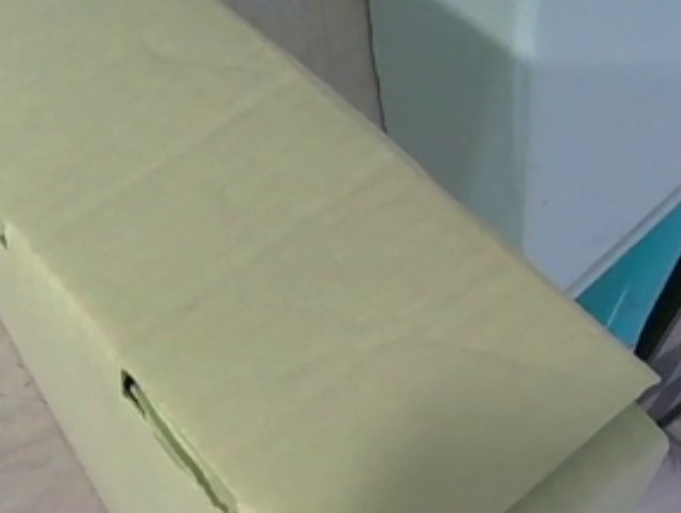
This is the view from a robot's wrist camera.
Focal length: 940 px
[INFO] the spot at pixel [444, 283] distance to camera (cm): 10
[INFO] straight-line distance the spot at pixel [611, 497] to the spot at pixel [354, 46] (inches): 5
